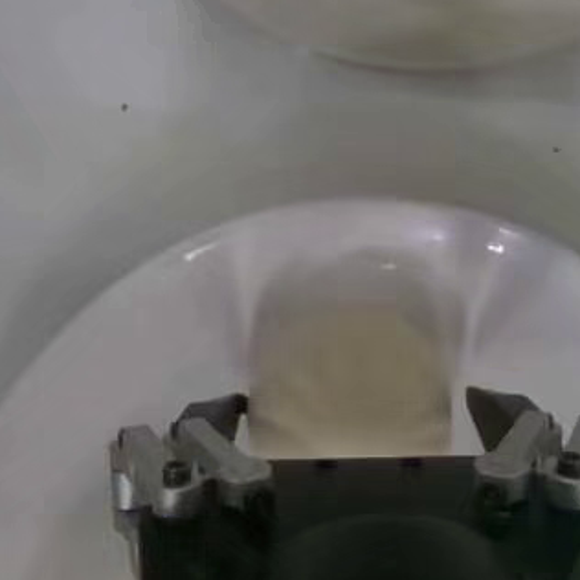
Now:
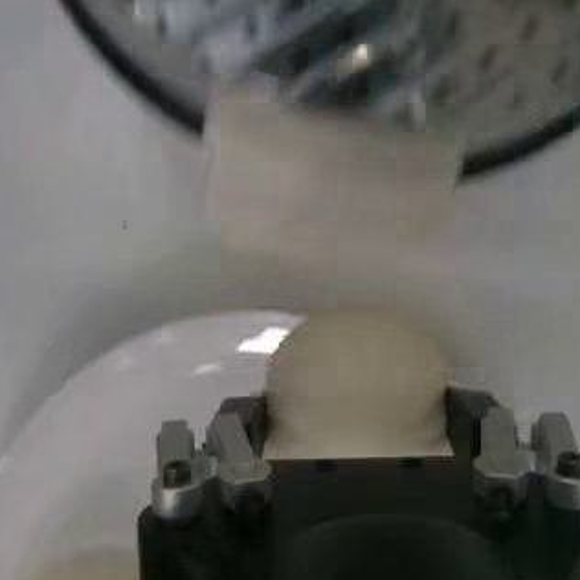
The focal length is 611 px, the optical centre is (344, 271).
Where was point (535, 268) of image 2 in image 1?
out of view
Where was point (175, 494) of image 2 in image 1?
on the gripper
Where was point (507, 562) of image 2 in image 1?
on the gripper
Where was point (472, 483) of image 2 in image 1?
on the gripper
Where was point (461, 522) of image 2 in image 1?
on the gripper
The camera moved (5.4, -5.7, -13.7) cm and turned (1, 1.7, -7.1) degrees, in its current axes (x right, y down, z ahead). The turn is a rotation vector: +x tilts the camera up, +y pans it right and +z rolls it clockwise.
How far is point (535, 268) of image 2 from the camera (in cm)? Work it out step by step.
Match in image 1: out of view, so can't triangulate
Estimated depth ≈ 42.2 cm
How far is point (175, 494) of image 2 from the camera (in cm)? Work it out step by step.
Match in image 1: it moves with the camera, so can't triangulate
Estimated depth ≈ 13.9 cm
